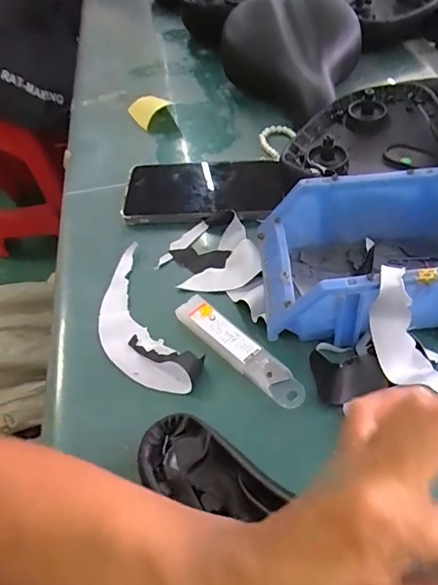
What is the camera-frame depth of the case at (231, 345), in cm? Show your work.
Edge pixels: (182, 304), (302, 403)
Real size parallel to the image plane ~ 12.2 cm
Size in the image = sqrt((302 - 182)**2 + (403 - 304)**2) = 156 px
Focal length ~ 460 px
Depth = focal length * real size / size in the image = 460 * 12.2 / 156 = 36.0 cm
